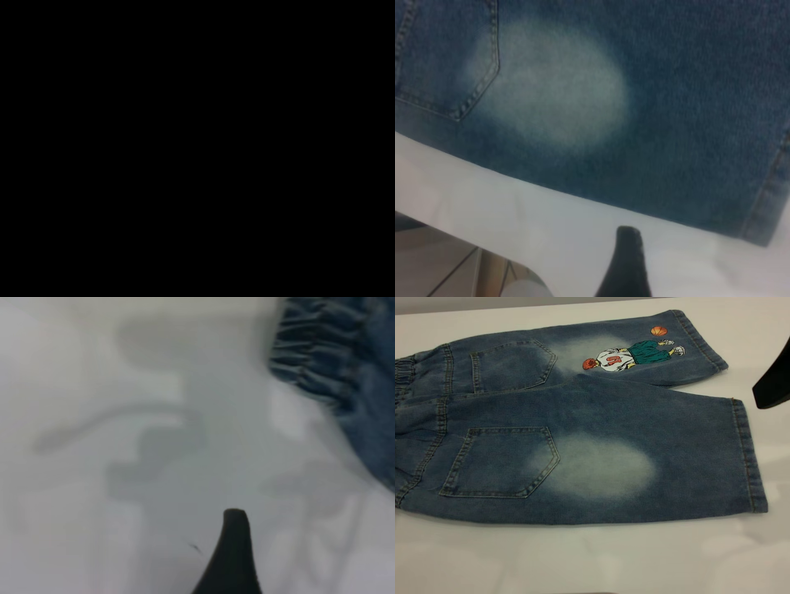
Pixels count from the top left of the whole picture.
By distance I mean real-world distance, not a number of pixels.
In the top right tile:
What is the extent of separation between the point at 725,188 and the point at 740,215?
0.020 meters

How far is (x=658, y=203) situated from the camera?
284 mm

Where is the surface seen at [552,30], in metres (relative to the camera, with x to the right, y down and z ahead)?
(-0.032, -0.103, 0.322)

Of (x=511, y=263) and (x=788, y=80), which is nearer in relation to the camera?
(x=788, y=80)

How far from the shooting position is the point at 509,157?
1.131 ft

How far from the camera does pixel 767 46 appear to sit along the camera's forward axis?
0.832ft

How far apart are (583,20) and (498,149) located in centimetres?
13.8

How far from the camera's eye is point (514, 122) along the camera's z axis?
34.2cm

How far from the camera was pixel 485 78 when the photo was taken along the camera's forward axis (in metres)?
0.351

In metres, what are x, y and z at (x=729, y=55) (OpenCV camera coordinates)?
(0.098, -0.067, 0.264)

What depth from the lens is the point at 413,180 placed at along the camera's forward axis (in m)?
0.395

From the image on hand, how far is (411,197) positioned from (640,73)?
0.270 m

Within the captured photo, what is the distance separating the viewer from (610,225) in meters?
0.301

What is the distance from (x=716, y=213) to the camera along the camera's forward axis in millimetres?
266

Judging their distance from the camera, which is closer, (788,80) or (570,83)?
(788,80)

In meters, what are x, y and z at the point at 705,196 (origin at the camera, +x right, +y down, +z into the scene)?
(0.083, 0.032, 0.269)

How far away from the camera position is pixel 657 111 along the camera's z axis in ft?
0.934

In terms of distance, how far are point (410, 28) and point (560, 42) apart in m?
0.162

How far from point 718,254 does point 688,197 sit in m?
0.044

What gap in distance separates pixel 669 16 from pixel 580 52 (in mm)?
77
